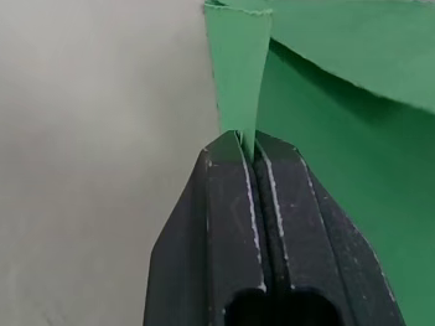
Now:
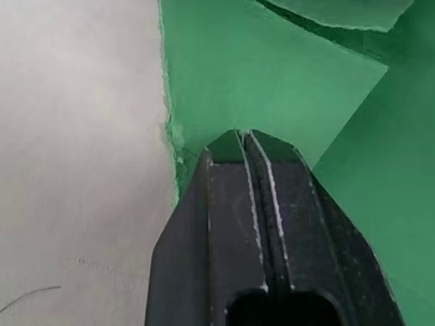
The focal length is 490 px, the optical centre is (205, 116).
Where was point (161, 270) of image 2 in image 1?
on the gripper
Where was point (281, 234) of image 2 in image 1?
on the gripper
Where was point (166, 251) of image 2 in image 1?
on the gripper
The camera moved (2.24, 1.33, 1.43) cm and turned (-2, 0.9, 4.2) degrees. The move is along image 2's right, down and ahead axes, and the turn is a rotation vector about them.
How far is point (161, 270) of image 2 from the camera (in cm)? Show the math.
Match in image 1: it moves with the camera, so can't triangulate
Depth by eye ≈ 6.3 cm
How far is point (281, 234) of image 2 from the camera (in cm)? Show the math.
Match in image 1: it moves with the camera, so can't triangulate
Depth by eye ≈ 6.4 cm
